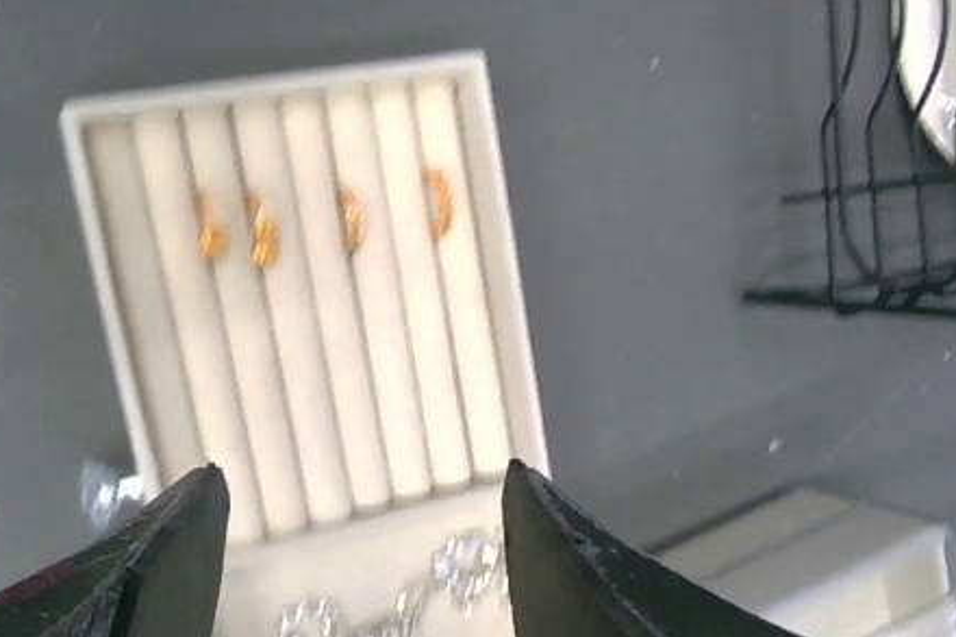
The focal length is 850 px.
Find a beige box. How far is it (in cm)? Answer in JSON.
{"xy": [292, 164], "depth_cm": 27.3}
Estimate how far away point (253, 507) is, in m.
0.277
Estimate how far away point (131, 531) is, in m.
0.109
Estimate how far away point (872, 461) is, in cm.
38.7
